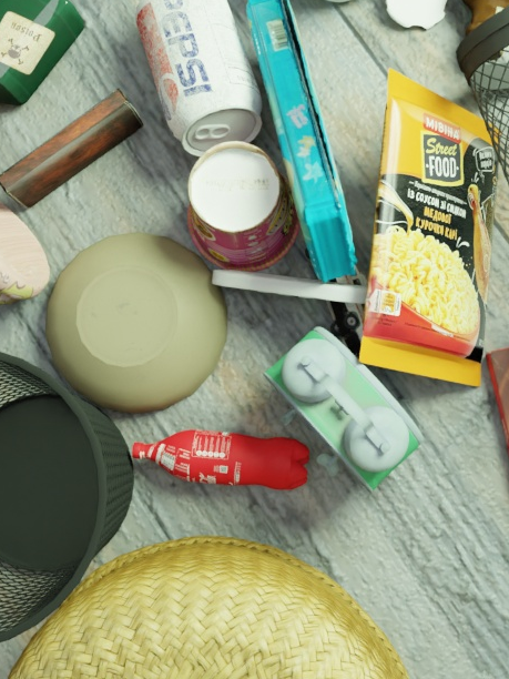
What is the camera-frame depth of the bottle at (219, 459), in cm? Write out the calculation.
Opposite edges: (131, 450), (306, 466)
Physical size parallel to the image plane ≈ 14.1 cm
Size in pixels = √((306 - 131)² + (466 - 450)²) = 176 px
Focal length ≈ 1020 px
Depth = focal length · physical size / size in pixels = 1020 · 14.1 / 176 = 81.7 cm
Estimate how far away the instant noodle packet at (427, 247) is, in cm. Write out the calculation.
Opposite edges: (447, 99), (419, 375)
Physical size parallel to the image plane ≈ 21.8 cm
Size in pixels = √((447 - 419)² + (375 - 99)²) = 277 px
Depth = focal length · physical size / size in pixels = 1020 · 21.8 / 277 = 80.3 cm
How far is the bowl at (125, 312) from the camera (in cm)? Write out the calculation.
Opposite edges: (45, 322), (228, 322)
Physical size parallel to the image plane ≈ 14.9 cm
Size in pixels = 228 - 45 = 183 px
Depth = focal length · physical size / size in pixels = 1020 · 14.9 / 183 = 83.0 cm
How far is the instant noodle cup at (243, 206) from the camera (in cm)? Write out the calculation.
Opposite edges: (242, 142), (243, 270)
Physical size parallel to the image plane ≈ 10.3 cm
Size in pixels = √((243 - 242)² + (270 - 142)²) = 128 px
Depth = focal length · physical size / size in pixels = 1020 · 10.3 / 128 = 82.1 cm
